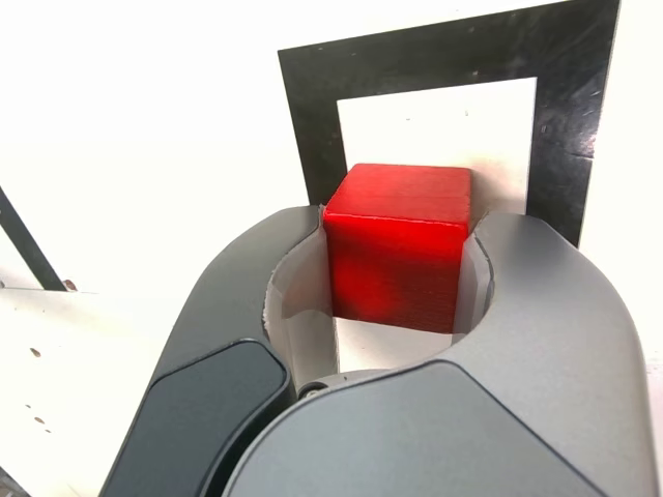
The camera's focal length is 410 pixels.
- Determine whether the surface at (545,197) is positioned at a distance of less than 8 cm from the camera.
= nope
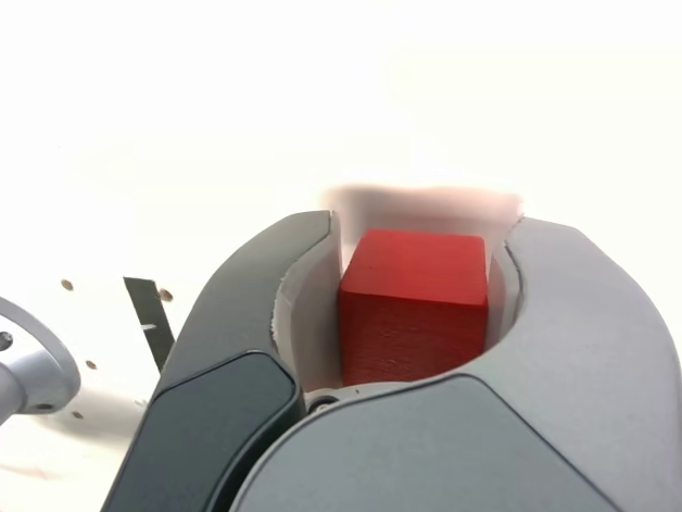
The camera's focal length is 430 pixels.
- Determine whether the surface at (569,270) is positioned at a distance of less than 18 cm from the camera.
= yep
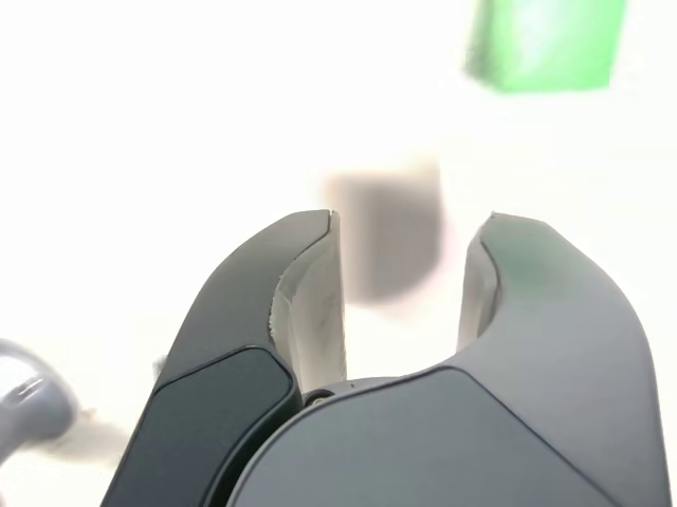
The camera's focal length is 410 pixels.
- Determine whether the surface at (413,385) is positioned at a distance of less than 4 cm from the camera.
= nope
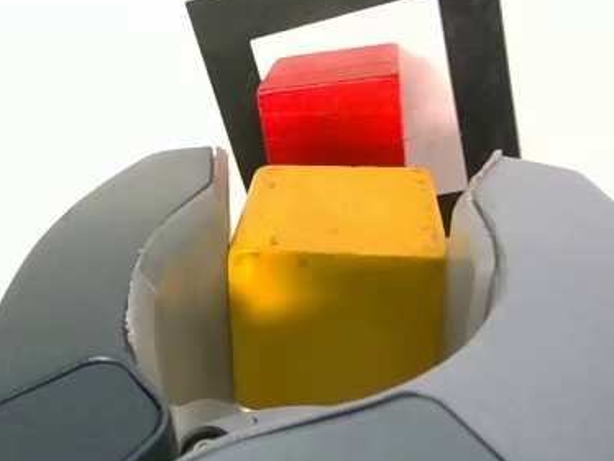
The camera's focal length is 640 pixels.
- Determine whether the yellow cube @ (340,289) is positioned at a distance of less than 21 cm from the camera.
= yep
